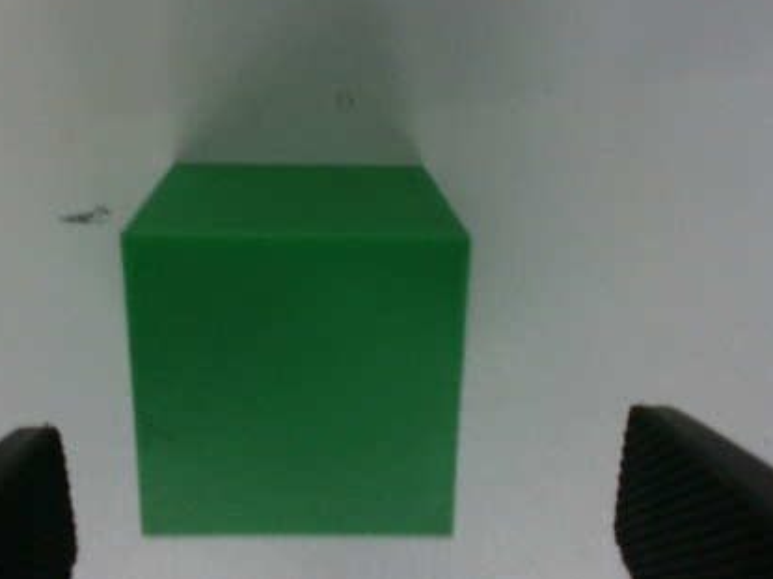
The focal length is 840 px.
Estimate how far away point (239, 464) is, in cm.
12.1
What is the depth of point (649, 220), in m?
0.164
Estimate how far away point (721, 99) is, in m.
0.156
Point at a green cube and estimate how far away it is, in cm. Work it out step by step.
Position in the image: (298, 263)
Opposite edges: (131, 349), (462, 349)
Apparent span = 462 - 131 = 331 px
True span: about 4.7 cm
Depth = focal length * true span / apparent span = 840 * 4.7 / 331 = 11.9 cm
